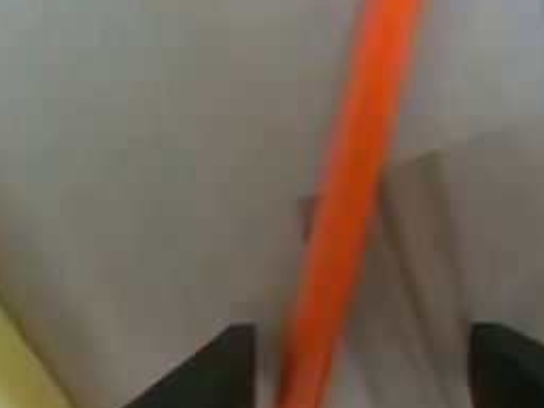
(1) Distance of the point at 207,345 from the lens?
Solution: About 0.096 meters from the camera.
(2) I'm wondering how far the point at 94,290 is from the point at 162,315.
Solution: It comes to 0.011 meters.
(3) Find the distance between the point at 477,158 and the point at 262,245.
Solution: Best guess: 0.032 meters.
(4) The point at 162,315 is how far from the camera?
Solution: Approximately 0.103 meters.
